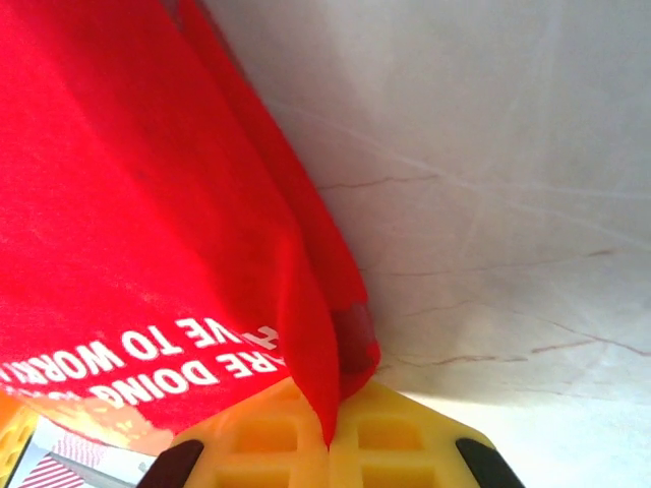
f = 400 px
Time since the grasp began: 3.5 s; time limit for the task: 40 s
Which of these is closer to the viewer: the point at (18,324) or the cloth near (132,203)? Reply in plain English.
I'd say the cloth near (132,203).

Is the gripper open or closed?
Closed, pinching something

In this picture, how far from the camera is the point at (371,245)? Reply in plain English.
The depth is 65 mm.

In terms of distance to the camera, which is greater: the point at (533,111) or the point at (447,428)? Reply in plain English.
The point at (447,428) is the farther one.

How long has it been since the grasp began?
It has been 3.5 s since the grasp began.

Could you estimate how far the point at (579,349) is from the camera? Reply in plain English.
Roughly 62 mm from the viewpoint.

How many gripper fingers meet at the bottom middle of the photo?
Two gripper fingers meet there.

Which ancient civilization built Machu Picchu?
Machu Picchu was built by the Inca.

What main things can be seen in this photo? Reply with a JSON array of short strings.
["red fabric with white lettering", "yellow gripper fingers", "pale veined surface", "striped item in the bottom left corner"]

